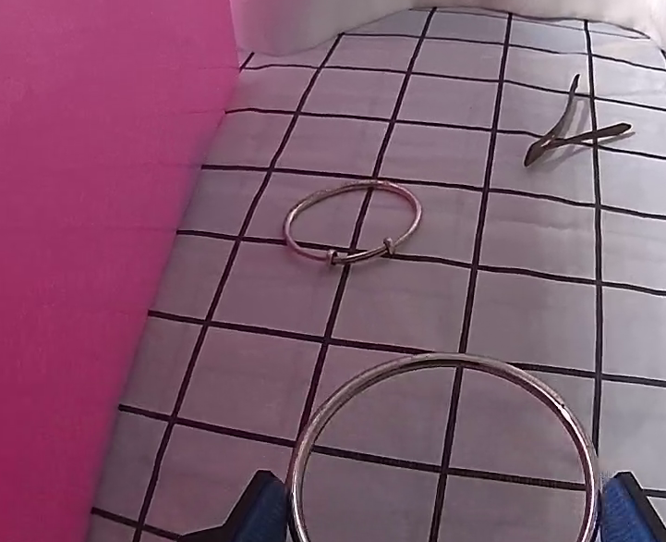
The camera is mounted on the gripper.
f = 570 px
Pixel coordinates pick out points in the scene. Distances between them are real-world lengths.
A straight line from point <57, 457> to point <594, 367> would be 0.176 m long.
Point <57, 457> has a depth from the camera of 0.151 m.
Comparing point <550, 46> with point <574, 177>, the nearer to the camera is point <574, 177>.
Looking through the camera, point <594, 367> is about 0.175 m away.
